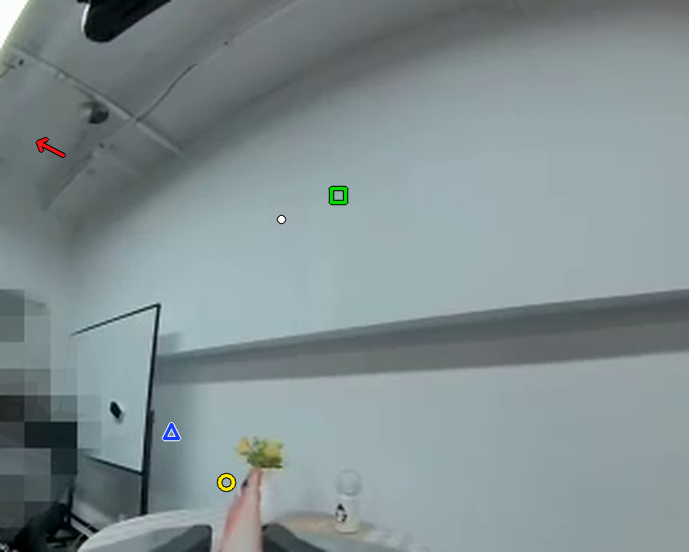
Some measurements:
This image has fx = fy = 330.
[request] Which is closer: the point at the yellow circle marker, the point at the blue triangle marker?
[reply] point at the yellow circle marker
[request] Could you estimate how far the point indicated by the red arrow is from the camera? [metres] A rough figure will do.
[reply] 2.2
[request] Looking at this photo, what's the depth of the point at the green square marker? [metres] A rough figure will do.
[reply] 1.6
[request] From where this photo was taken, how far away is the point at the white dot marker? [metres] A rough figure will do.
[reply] 1.7
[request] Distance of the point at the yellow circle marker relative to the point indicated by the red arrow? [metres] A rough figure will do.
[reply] 3.3
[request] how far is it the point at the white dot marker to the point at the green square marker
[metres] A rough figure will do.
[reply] 0.3
